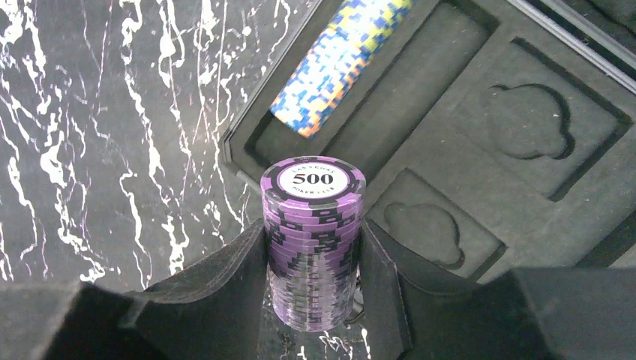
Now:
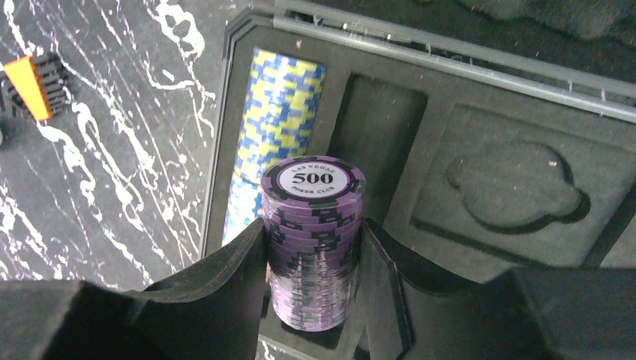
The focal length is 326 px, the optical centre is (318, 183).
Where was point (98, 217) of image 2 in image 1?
[125, 60]
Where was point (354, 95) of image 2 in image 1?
[435, 15]
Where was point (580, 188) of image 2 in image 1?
[571, 134]
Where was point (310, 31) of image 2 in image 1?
out of view
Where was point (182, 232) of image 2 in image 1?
[210, 101]
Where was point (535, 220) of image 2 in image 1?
[529, 156]
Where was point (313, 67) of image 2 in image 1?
out of view
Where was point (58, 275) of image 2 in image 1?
[41, 108]
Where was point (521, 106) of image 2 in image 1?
[559, 52]
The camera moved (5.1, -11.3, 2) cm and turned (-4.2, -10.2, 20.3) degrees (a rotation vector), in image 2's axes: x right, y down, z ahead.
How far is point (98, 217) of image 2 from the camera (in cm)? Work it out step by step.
Same point in image 1: (125, 60)
Lens distortion: small
Without the rotation = (125, 60) rotated by (4.2, 10.2, -20.3) degrees = (161, 106)
Parallax in y = 106 − 217 = -111 px
Pixels from centre = 106 − 183 = -77 px
Depth = (focal length × move down − pixels from centre × move ahead) / parallax = (326 × (-11.3) − (-77) × 2) / (-111) = (-3683.8 − (-154)) / (-111) = -3529.8 / (-111) = 31.8 cm
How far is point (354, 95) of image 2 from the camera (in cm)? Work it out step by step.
Same point in image 1: (435, 15)
Lens distortion: small
Without the rotation = (435, 15) rotated by (4.2, 10.2, -20.3) degrees = (431, -74)
Parallax in y = -74 − 95 = -169 px
Pixels from centre = -74 − 183 = -257 px
Depth = (focal length × move down − pixels from centre × move ahead) / parallax = (326 × (-11.3) − (-257) × 2) / (-169) = (-3683.8 − (-514)) / (-169) = -3169.8 / (-169) = 18.8 cm
